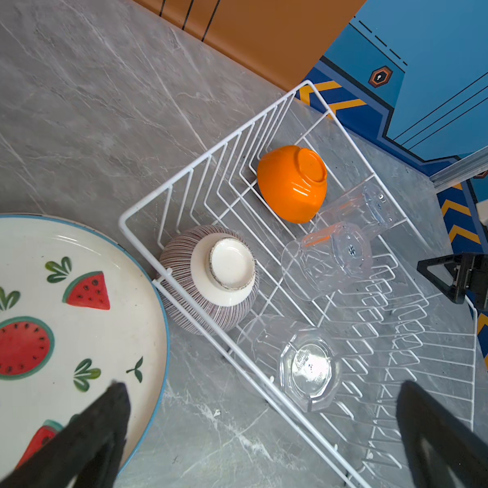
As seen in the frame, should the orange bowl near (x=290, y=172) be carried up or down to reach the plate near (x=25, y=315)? Down.
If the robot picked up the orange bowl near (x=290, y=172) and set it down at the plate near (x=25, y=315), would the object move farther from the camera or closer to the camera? Closer.
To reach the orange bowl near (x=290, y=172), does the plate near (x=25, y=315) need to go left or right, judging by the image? Right.
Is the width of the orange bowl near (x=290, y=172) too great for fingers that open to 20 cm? No.
